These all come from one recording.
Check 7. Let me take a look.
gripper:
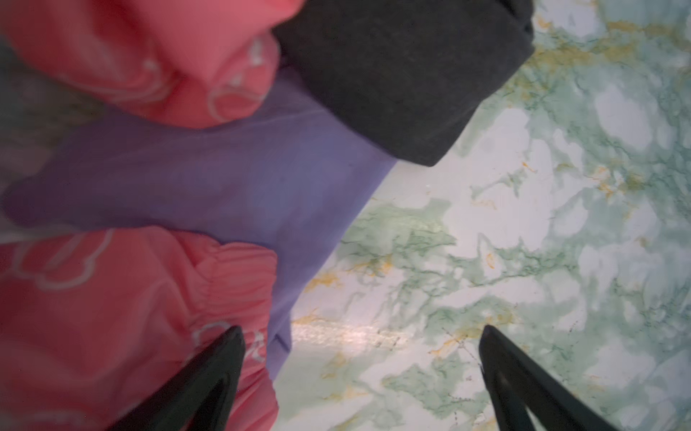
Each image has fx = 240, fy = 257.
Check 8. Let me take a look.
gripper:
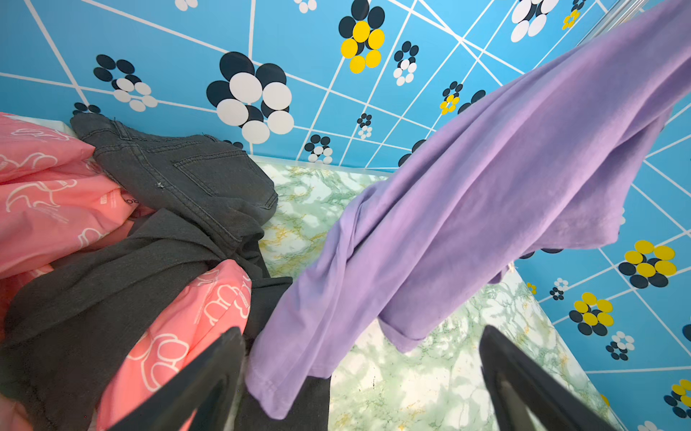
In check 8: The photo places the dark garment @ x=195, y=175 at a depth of 36.8 cm.
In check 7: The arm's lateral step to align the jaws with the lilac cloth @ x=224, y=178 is 5.5 cm to the left.
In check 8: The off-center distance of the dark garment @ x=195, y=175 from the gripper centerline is 24.7 cm to the left.
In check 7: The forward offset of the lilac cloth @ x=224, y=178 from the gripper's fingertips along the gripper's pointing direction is 3.2 cm.
